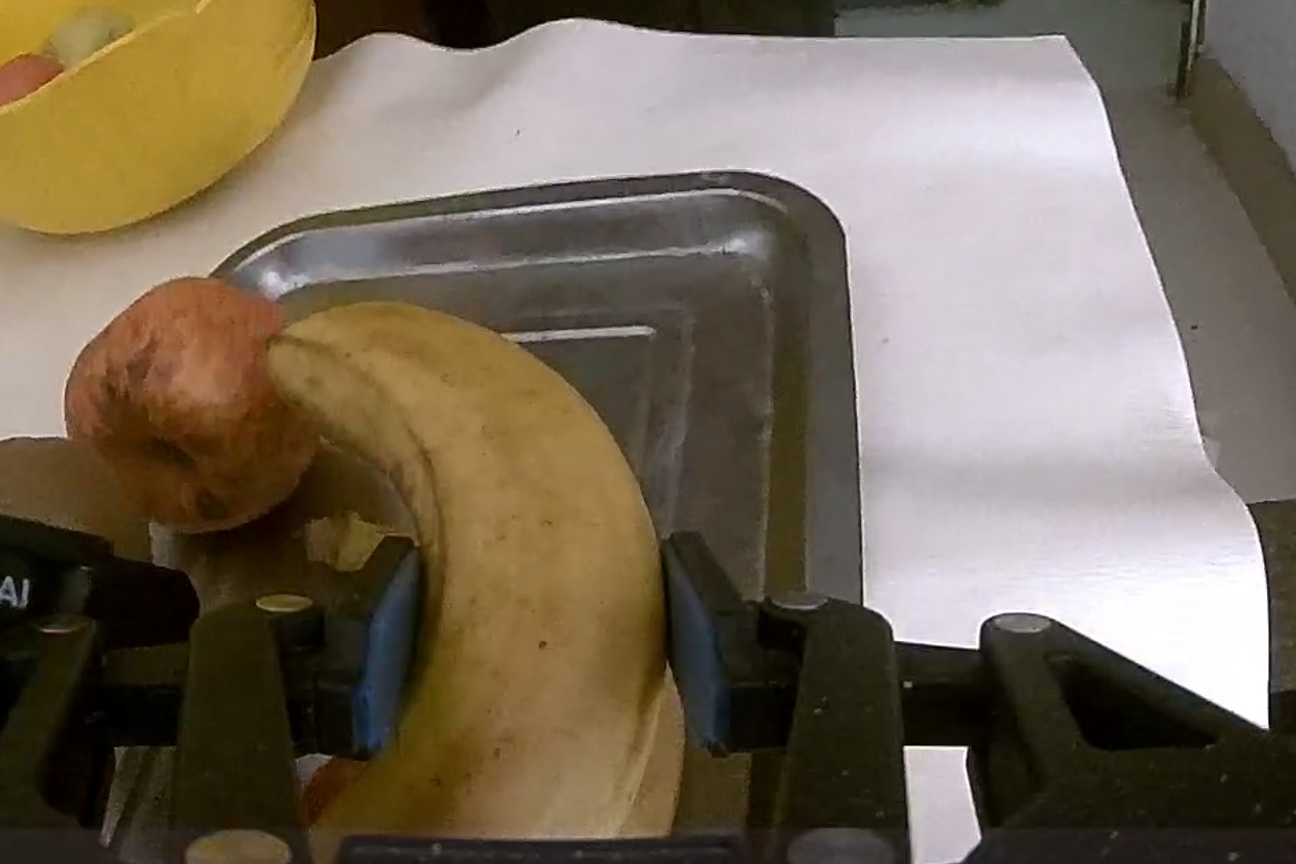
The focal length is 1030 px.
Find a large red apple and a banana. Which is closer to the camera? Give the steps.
Large red apple: at (174, 398), depth: about 22.1 cm
Banana: at (541, 721), depth: about 11.5 cm
Comparison: 11.5 < 22.1
Answer: banana
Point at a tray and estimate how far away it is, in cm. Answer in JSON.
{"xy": [694, 304], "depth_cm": 28.6}
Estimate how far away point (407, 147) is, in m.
0.393
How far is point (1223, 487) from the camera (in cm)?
19.8
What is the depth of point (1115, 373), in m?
0.241
